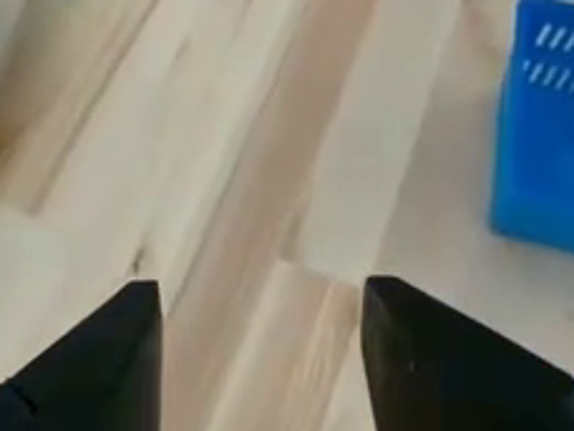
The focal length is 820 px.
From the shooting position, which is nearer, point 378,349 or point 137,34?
point 378,349

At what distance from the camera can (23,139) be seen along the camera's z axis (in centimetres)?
38.9

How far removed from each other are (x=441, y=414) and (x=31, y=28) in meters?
0.38

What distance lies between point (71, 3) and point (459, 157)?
0.22 m

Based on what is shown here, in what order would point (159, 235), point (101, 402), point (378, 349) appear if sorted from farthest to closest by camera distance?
point (159, 235) > point (378, 349) > point (101, 402)

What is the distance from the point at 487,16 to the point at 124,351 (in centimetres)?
43.0

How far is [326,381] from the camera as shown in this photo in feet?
1.21

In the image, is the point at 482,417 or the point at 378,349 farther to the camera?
the point at 378,349

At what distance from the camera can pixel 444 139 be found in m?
0.43

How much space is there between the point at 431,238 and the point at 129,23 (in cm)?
19.2

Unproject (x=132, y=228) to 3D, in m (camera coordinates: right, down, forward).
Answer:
(-0.074, 0.006, 0.380)

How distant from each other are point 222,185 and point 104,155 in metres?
0.06

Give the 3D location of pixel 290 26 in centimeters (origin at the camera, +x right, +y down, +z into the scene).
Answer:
(0.1, -10.4, 44.7)

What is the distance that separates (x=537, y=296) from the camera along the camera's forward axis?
0.40m

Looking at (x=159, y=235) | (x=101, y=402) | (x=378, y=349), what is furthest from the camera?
(x=159, y=235)

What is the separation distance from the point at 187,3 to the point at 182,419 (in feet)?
0.73

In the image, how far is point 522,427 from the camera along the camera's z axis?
0.07 m

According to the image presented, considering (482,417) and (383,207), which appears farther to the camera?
(383,207)

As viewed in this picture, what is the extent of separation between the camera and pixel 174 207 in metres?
0.39

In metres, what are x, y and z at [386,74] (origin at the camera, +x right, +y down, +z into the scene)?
(0.052, -0.076, 0.444)

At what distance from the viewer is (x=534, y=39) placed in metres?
0.42

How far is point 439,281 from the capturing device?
397mm

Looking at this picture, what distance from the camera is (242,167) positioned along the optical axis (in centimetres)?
40.5
